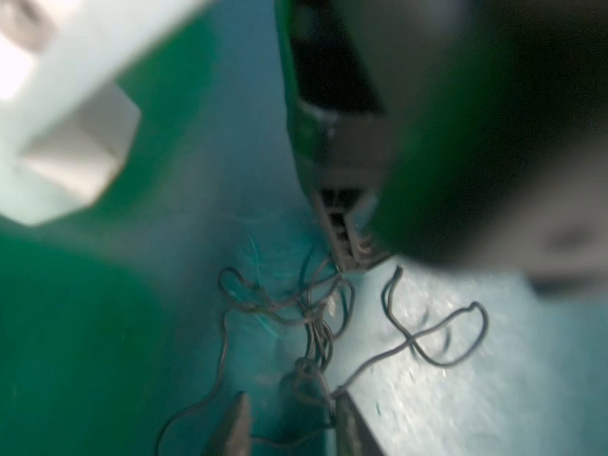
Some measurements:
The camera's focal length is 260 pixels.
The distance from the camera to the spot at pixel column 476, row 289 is 0.12 meters.
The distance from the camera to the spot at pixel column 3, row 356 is 0.10 meters.
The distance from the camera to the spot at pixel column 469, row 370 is 0.11 meters.
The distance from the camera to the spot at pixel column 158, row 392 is 0.10 meters.
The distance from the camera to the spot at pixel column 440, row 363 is 0.11 meters.
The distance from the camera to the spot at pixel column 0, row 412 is 0.10 meters.
